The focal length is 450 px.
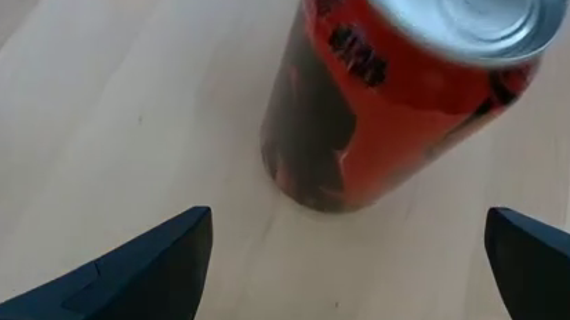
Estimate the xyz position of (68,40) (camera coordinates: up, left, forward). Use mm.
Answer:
(56, 100, 209)

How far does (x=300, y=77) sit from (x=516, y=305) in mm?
83

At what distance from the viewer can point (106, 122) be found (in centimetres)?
20.1

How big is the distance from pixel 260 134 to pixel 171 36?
6.6 cm

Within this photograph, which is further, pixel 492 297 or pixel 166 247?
pixel 492 297

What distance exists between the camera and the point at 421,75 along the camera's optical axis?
105 mm

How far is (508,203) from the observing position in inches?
8.84

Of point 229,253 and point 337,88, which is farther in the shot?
point 229,253

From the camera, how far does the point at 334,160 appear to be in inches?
5.97

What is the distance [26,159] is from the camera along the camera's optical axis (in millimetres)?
190

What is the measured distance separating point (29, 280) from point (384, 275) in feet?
0.474

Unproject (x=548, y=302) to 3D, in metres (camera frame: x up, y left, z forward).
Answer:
(-0.027, -0.049, 0.081)

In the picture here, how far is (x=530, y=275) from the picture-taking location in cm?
8.6

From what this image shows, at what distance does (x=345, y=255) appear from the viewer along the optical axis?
200mm

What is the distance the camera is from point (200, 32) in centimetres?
22.4

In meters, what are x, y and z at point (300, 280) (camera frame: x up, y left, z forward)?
(-0.052, -0.007, 0.194)

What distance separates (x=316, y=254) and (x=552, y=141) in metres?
0.153

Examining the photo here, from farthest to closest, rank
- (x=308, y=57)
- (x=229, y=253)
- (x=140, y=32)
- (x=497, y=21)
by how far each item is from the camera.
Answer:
1. (x=140, y=32)
2. (x=229, y=253)
3. (x=308, y=57)
4. (x=497, y=21)

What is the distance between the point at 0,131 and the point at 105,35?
2.47 inches

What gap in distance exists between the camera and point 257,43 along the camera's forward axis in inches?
8.96

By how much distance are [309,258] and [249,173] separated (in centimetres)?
4.7

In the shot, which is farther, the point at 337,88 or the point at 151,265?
the point at 337,88

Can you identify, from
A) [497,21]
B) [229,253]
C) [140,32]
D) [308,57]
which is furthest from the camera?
[140,32]
